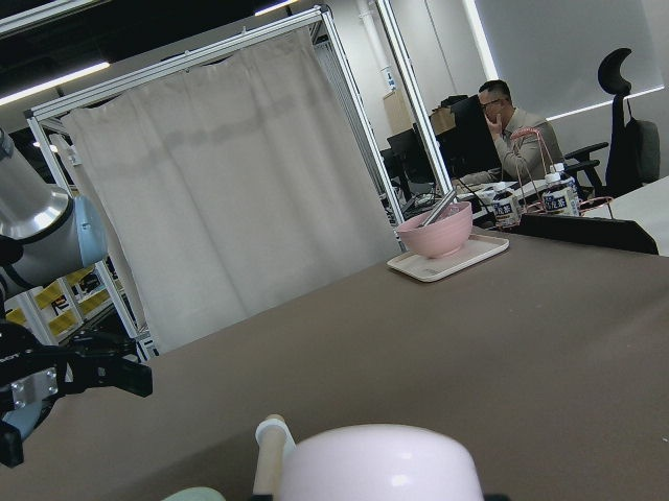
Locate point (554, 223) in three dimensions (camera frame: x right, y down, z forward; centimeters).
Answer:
(44.9, -5.2, 99.2)

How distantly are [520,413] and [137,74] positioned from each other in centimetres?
185.8

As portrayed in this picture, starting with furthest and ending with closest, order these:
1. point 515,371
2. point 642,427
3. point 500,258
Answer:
point 500,258
point 515,371
point 642,427

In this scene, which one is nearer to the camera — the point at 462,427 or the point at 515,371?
the point at 462,427

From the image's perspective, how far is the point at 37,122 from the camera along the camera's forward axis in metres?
1.867

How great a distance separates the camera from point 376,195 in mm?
1989

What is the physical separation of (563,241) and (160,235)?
1.475 meters

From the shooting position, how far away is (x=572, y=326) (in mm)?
634

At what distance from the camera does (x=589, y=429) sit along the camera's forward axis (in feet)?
1.450

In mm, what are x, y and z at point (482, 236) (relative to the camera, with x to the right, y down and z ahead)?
(360, -31, 1188)

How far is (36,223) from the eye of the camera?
1.748ft

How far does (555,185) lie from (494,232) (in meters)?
0.200

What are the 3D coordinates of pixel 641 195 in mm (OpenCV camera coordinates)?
(894, -156, 1412)

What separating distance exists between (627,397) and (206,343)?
1018 millimetres

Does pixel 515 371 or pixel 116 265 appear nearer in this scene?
pixel 515 371

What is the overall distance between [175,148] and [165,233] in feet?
1.091

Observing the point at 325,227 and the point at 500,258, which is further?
the point at 325,227

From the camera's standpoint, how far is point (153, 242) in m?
1.891

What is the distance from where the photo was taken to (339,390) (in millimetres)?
712

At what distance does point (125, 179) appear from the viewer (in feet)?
6.107

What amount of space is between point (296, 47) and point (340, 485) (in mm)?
2003

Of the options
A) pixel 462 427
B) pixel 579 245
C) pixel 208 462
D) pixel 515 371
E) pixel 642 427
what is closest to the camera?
pixel 642 427

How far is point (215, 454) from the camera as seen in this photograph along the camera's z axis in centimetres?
66.9
